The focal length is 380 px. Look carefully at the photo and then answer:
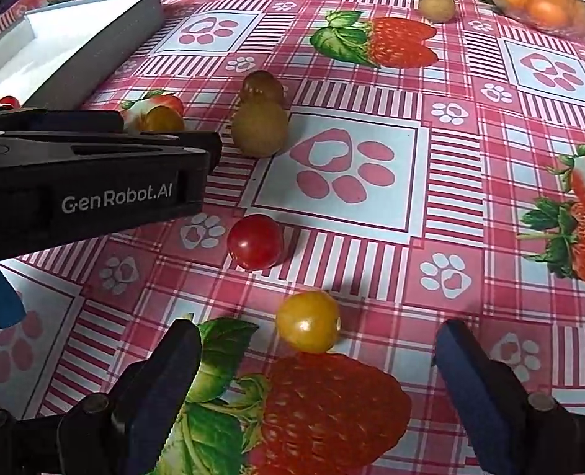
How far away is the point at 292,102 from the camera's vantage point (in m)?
0.194

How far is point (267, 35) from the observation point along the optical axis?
0.241 m

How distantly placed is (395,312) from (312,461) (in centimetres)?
5.8

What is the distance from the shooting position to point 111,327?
135 millimetres

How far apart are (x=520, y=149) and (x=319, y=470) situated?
167 mm

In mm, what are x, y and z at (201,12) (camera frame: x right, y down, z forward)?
(-81, -193, 281)

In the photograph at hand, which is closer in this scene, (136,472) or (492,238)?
(136,472)

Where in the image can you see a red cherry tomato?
(255, 242)

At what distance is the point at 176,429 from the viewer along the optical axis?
11.2cm

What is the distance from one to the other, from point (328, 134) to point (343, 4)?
0.161 meters

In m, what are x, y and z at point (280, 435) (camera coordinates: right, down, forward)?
(-0.005, 0.062, 0.109)

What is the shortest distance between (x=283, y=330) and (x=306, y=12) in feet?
0.814

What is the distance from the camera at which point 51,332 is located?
13.5cm

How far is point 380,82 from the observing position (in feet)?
0.650

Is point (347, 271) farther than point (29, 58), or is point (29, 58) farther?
point (29, 58)

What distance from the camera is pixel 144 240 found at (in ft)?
0.511

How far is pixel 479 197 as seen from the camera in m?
0.149

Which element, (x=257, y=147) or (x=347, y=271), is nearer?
(x=347, y=271)
